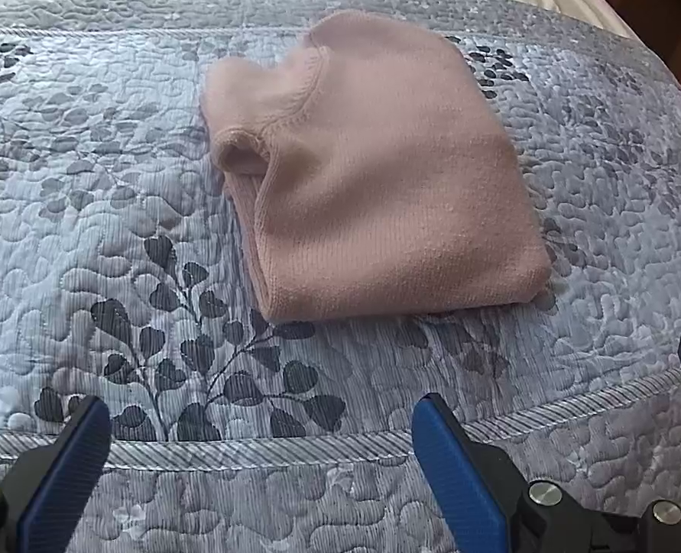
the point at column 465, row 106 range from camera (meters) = 0.347
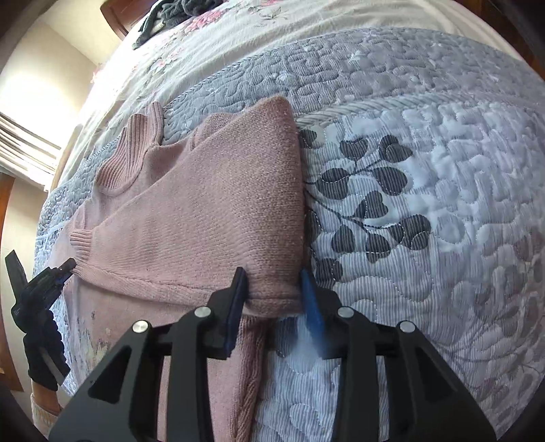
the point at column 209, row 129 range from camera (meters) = 0.177
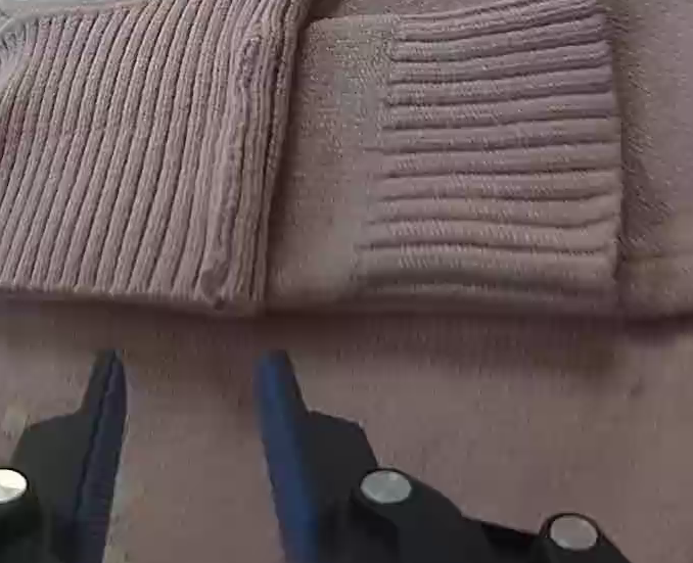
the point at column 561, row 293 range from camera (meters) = 0.152
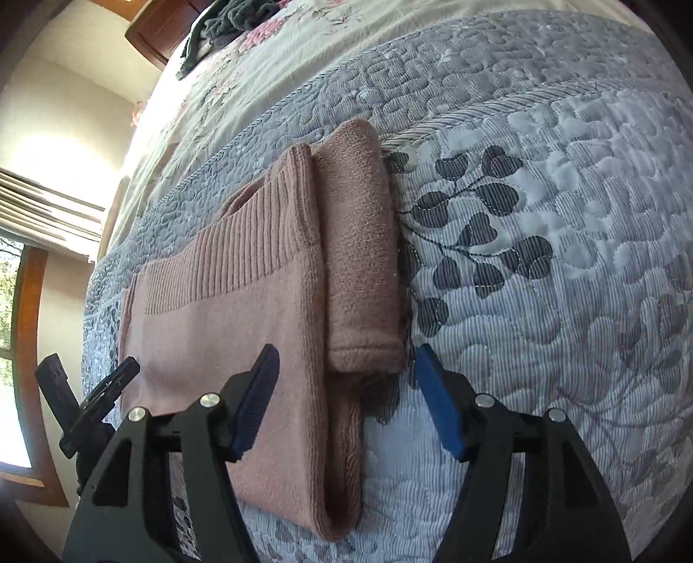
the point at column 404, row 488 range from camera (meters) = 0.105
